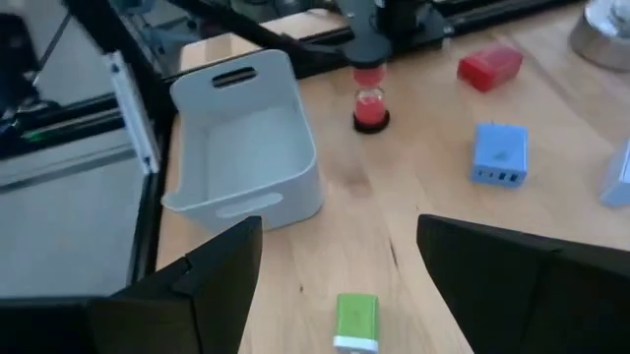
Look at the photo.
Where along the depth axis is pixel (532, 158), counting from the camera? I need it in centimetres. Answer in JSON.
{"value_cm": 31.9}
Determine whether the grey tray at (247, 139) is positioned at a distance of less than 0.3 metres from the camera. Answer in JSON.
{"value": false}
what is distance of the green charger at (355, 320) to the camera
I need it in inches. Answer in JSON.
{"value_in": 9.1}
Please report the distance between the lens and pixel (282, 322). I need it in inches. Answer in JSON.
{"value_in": 10.6}
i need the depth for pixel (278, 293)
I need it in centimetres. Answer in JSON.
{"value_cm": 28.5}
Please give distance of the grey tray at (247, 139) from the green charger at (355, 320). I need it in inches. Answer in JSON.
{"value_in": 10.0}
